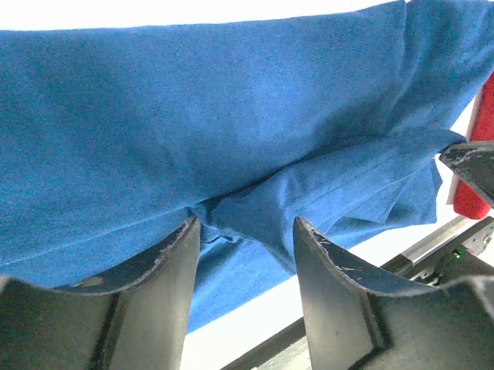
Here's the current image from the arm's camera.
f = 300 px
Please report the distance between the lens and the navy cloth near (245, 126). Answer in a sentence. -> Its depth is about 16.2 cm.
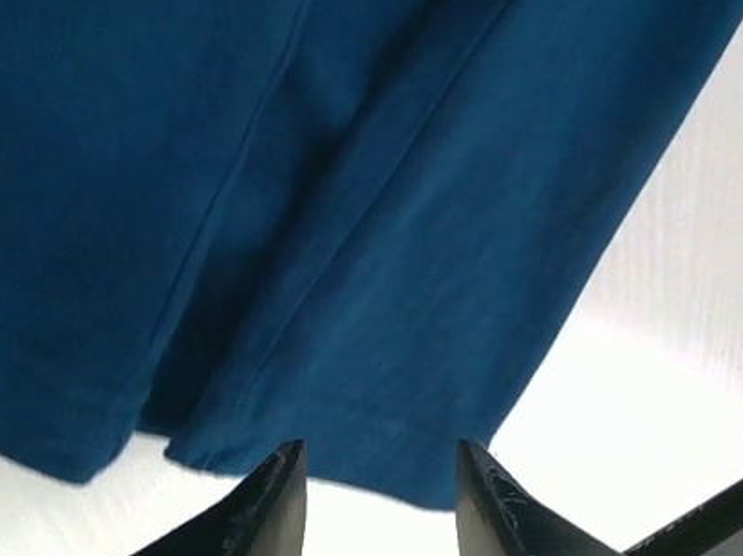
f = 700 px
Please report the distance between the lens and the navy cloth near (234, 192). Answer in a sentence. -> Its depth is about 16.2 cm.
